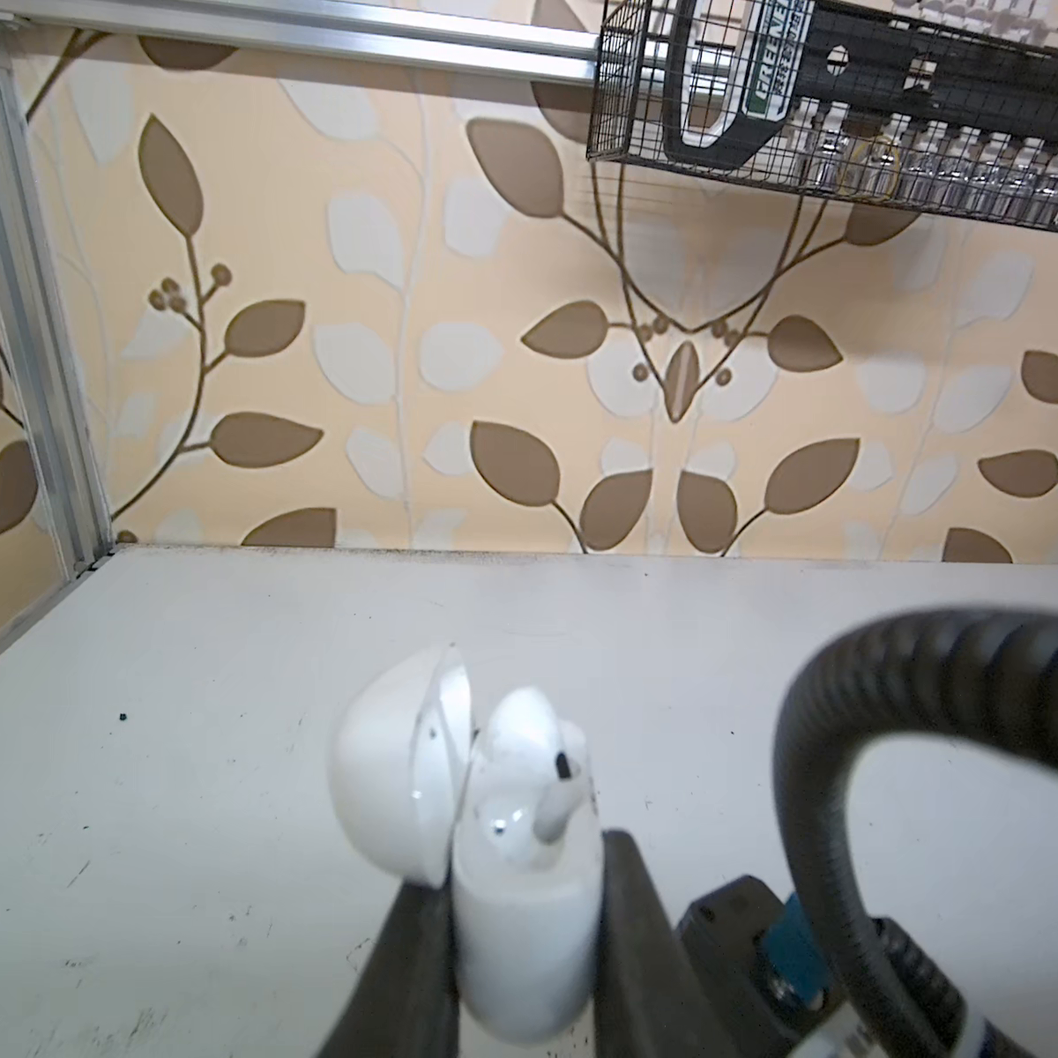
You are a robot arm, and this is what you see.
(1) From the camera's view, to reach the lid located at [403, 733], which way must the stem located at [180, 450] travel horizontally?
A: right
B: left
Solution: A
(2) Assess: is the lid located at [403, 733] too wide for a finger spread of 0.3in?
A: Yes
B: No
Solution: A
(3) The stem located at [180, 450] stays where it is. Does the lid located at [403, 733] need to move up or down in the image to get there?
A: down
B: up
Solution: B
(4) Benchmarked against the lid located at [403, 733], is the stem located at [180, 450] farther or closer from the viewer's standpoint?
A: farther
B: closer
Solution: A
